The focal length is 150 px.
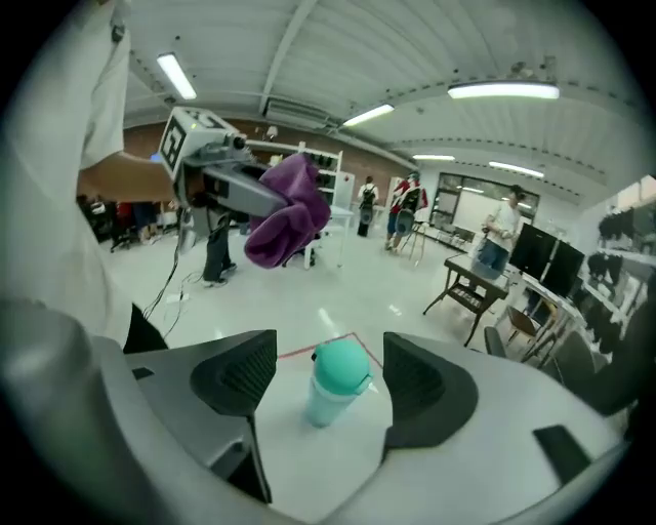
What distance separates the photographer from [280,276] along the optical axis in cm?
184.6

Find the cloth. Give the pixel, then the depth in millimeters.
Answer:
[287,220], 148 millimeters

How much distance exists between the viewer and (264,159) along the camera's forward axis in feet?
10.106

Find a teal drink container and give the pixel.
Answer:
(334, 382)

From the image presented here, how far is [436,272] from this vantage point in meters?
2.560

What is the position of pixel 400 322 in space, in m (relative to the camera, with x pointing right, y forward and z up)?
(0.695, 1.376, -0.644)

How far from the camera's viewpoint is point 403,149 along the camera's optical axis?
382.8cm

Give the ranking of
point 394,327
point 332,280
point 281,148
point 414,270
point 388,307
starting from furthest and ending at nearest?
point 281,148
point 414,270
point 332,280
point 388,307
point 394,327

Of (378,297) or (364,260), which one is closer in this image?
(378,297)

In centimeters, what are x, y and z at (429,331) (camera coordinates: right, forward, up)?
(97.8, 127.0, -73.0)

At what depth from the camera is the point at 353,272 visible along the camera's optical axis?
217.5cm

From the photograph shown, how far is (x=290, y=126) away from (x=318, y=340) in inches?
173.36

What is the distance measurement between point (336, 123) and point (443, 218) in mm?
4673

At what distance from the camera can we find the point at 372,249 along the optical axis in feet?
10.329

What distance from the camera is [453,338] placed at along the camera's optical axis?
1.181 metres

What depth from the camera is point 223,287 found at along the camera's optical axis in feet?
4.831

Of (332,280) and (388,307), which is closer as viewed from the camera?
(388,307)

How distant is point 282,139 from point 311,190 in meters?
4.321

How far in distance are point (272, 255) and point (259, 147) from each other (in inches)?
148.79
